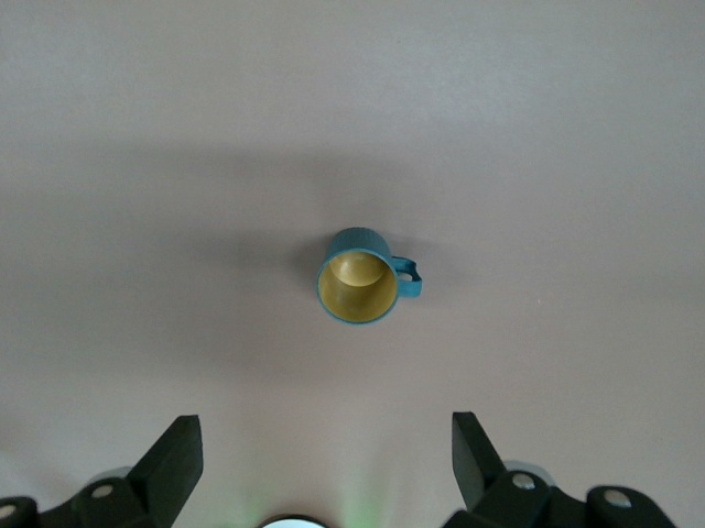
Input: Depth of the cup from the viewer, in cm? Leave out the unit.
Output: 51.6
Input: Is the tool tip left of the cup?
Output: Yes.
